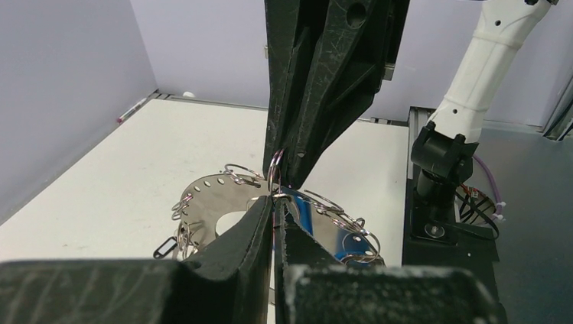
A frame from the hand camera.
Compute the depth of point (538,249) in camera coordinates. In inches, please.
19.7 in
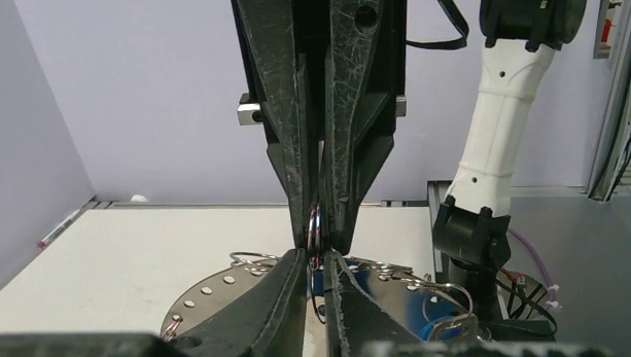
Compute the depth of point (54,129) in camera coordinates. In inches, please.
36.2 in
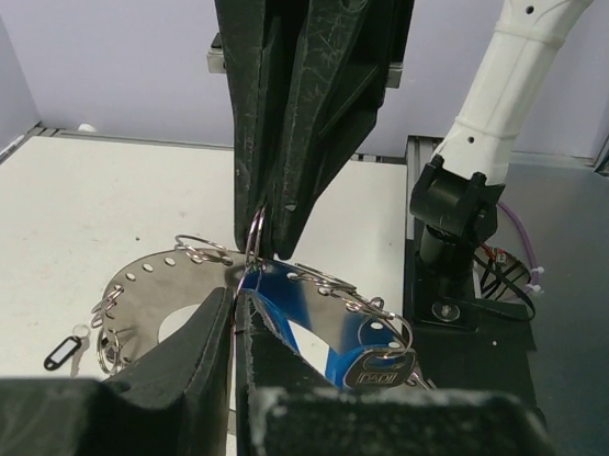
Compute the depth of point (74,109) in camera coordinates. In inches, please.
36.0 in
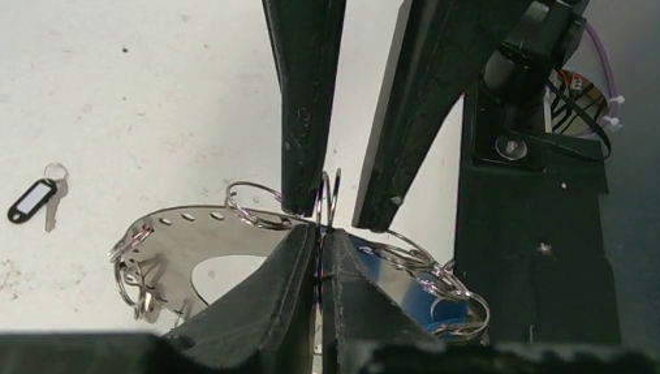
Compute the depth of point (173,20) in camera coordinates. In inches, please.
25.0 in
